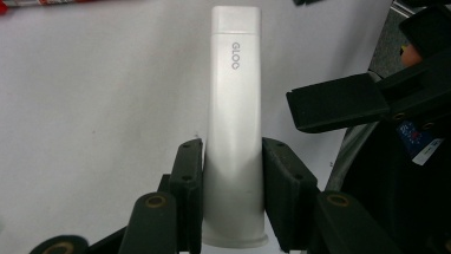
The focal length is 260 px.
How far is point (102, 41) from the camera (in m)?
0.153
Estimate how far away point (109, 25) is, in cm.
15.5
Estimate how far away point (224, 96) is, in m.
0.082
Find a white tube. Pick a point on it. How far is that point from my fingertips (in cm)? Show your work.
Where the fingertips would meet: at (231, 158), depth ≈ 11.4 cm
White tube: at (233, 194), depth ≈ 7.7 cm
Forward = object depth - fingertip depth = 7.7 - 11.4 = -3.7 cm
Right of the fingertips ≈ -0.3 cm
Down from the fingertips ≈ 0.8 cm
Total distance = sqrt(forward^2 + right^2 + down^2) = sqrt((-3.7)^2 + (-0.3)^2 + 0.8^2) = 3.8 cm
